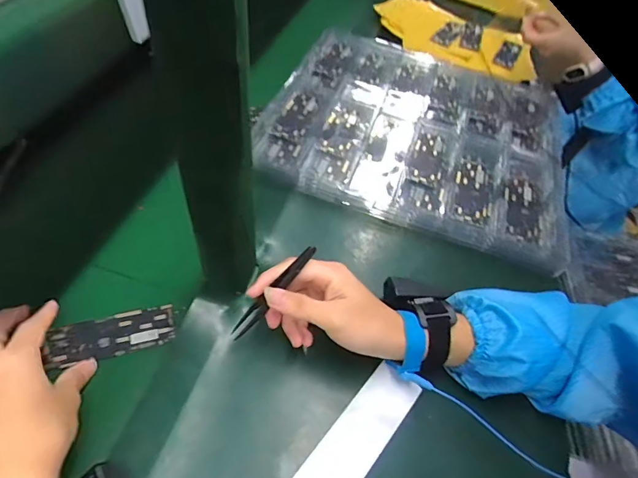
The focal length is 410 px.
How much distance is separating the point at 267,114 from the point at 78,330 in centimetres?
36.9

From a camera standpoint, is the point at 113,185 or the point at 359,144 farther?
the point at 113,185

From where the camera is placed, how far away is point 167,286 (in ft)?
1.483

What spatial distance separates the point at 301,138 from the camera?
0.592 meters

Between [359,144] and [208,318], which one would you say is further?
[359,144]

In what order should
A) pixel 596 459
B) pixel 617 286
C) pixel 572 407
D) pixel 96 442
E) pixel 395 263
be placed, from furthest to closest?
pixel 617 286
pixel 596 459
pixel 395 263
pixel 572 407
pixel 96 442

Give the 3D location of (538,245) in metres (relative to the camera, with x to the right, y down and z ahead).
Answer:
(0.274, 0.008, 0.516)

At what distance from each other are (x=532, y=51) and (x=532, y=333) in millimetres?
757

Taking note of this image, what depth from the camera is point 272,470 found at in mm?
353

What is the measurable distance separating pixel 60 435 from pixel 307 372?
205mm

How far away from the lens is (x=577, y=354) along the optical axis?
38.2cm

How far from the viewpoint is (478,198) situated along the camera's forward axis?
0.564m

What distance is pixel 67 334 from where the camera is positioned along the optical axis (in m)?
0.403

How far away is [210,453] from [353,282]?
0.624 feet

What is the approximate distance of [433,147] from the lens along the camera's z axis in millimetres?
621

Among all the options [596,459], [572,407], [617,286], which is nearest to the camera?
[572,407]

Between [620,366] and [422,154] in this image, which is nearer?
[620,366]

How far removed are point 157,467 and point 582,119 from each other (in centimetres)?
91.1

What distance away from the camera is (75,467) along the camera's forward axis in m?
0.330

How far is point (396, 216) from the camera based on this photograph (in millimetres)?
531

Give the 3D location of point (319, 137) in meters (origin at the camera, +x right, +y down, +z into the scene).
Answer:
(0.000, -0.146, 0.595)

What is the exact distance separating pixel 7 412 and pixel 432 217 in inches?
18.07

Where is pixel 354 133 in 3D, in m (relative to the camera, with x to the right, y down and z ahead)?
(0.052, -0.156, 0.615)
